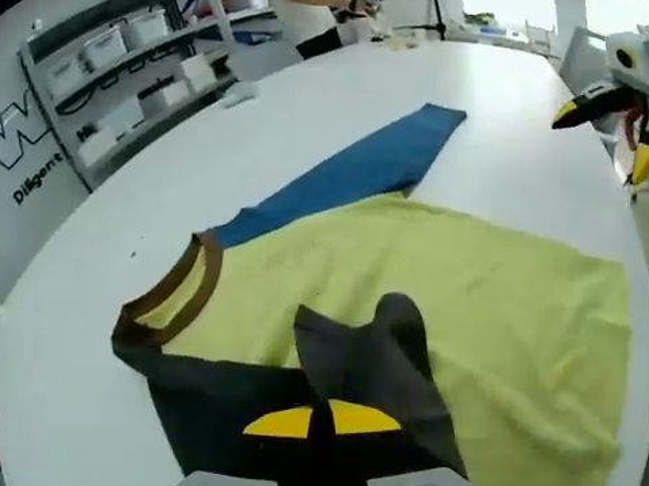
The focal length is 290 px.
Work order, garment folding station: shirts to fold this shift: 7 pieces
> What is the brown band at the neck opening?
A shirt collar
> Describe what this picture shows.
A multicoloured long-sleeved shirt lies spread out on a white table, with black and yellow gripper tips at the front and shelves of bins in the background.
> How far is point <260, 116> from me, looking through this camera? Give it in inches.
That's 24.5 in.
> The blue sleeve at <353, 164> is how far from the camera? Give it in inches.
Around 13.8 in.
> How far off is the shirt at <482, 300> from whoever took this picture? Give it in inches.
Looks like 7.2 in.
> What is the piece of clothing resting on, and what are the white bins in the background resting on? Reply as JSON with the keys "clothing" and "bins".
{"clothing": "white table", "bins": "shelves"}
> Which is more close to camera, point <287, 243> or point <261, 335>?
Point <261, 335> is closest.
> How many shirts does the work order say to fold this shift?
The work order says to fold 7 pieces.
